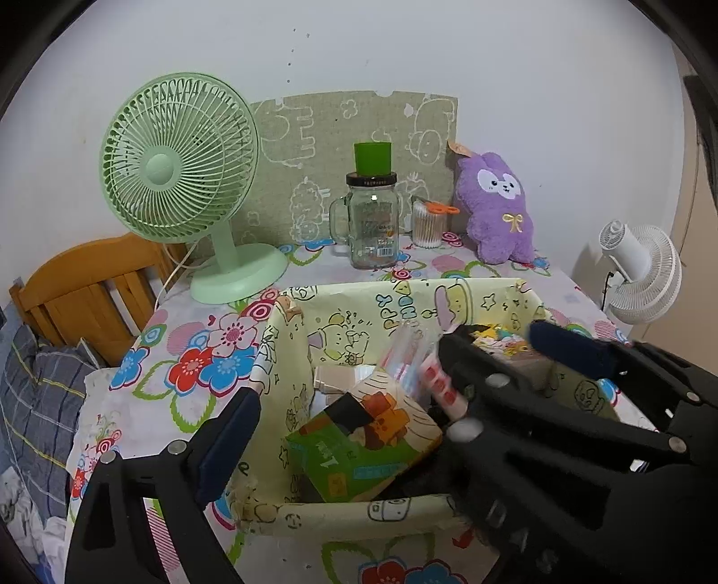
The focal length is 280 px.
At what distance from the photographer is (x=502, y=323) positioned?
212 millimetres

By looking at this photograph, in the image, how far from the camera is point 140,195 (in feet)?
0.707

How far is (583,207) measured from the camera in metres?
0.515

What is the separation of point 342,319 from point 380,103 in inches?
16.11

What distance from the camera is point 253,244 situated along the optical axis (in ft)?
1.548

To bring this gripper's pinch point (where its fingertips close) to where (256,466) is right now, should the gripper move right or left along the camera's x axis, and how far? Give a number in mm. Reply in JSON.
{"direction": "left", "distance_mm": 47}

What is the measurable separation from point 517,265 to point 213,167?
46.8cm

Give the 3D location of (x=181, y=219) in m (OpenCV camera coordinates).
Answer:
(-0.209, -0.109, 0.256)

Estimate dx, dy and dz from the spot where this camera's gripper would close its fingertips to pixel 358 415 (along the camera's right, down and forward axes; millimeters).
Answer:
(-2, 19, 11)

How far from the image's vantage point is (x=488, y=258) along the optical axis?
0.411 metres

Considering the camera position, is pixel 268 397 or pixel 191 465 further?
pixel 268 397

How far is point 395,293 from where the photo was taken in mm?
197

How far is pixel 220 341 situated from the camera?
299mm

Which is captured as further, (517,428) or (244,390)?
(244,390)

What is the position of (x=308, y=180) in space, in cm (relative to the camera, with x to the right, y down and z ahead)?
(-9.7, -24.1, 45.1)

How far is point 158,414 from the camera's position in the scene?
0.213 metres

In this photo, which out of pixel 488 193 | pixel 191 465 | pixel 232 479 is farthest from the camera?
pixel 488 193

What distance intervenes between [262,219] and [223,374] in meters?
0.334

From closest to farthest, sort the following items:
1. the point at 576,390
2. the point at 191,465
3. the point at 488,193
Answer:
1. the point at 191,465
2. the point at 576,390
3. the point at 488,193

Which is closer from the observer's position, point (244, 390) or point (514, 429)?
point (514, 429)

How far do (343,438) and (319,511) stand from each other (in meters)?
0.054

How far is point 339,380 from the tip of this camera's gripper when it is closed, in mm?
90

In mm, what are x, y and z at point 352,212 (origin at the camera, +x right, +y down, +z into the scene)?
(-13, -142, 369)

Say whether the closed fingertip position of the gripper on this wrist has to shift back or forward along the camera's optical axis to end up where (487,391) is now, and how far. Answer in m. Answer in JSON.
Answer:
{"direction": "back", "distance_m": 0.056}

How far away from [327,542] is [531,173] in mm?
690

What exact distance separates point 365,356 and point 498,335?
10.7 cm

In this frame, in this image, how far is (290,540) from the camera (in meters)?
0.136
